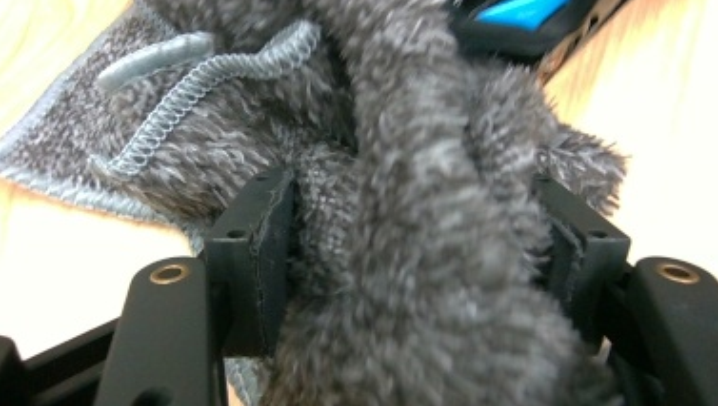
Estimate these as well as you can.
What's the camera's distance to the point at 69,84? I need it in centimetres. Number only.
11.8

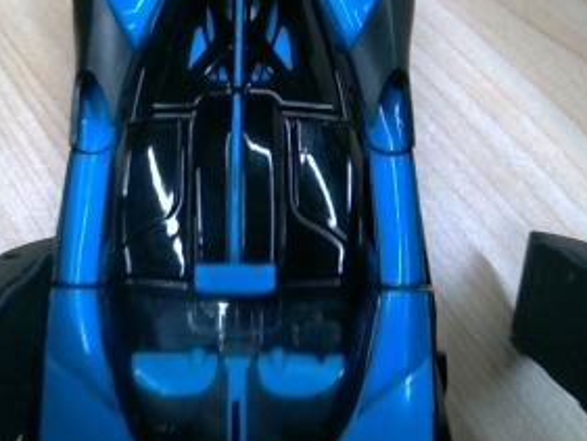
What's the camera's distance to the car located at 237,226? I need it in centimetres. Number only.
6.8

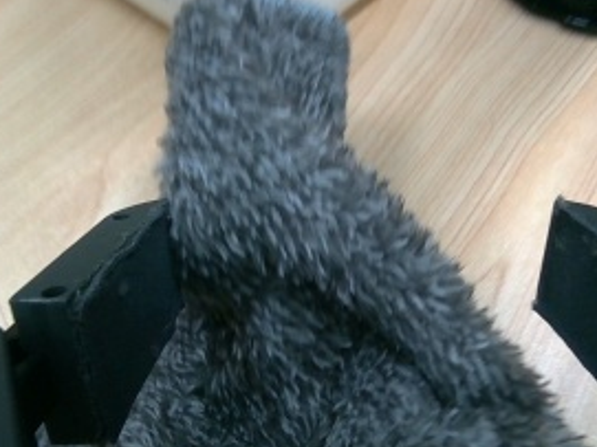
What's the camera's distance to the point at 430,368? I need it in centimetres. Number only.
8.5

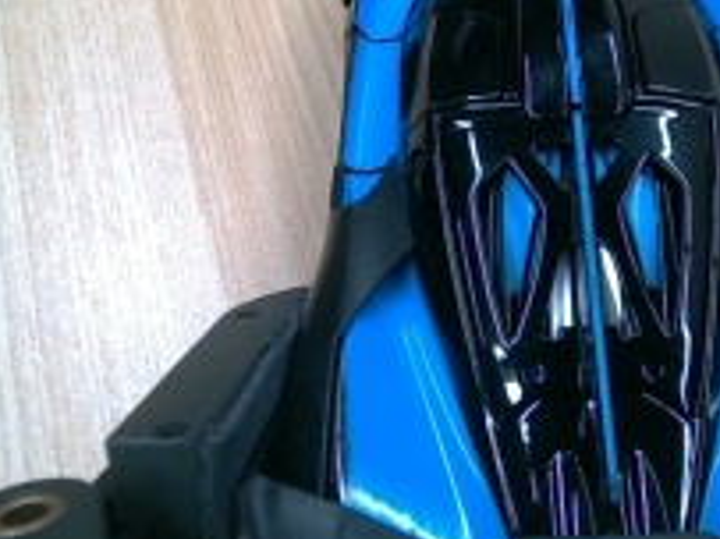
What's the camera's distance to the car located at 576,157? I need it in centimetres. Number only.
7.5

